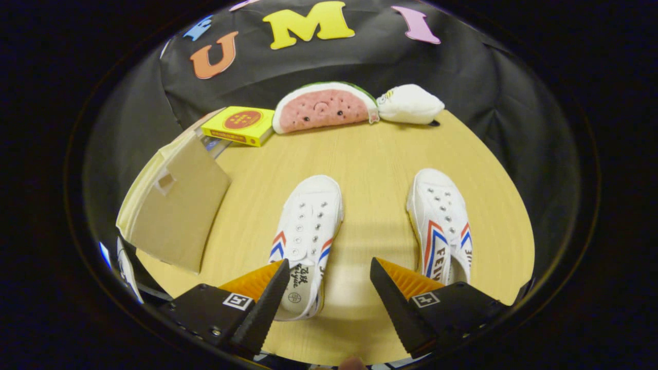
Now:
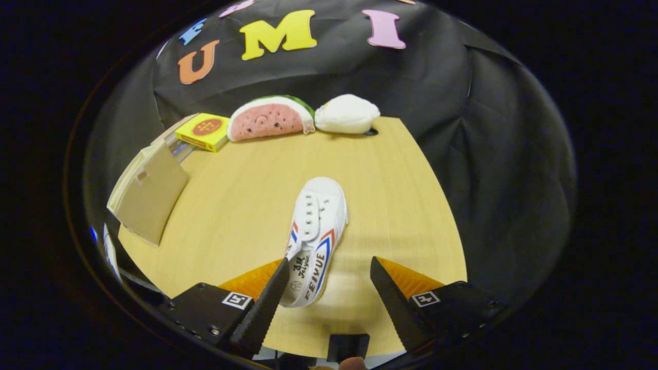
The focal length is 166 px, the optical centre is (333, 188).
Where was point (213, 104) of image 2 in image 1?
[240, 98]
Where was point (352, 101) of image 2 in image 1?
[417, 90]
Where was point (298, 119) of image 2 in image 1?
[363, 107]
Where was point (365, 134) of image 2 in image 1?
[430, 125]
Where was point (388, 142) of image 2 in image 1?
[454, 133]
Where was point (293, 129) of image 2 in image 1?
[358, 118]
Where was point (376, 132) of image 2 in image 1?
[438, 123]
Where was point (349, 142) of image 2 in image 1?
[419, 132]
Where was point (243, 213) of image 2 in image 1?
[343, 218]
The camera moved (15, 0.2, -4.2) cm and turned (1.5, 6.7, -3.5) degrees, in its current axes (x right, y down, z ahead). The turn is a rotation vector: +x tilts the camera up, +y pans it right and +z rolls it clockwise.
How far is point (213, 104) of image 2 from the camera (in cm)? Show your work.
In image 1: (240, 98)
Lens distortion: too large to triangulate
Depth by eye: about 57.1 cm
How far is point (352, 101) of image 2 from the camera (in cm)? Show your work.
In image 1: (417, 90)
Lens distortion: too large to triangulate
Depth by eye: about 39.4 cm
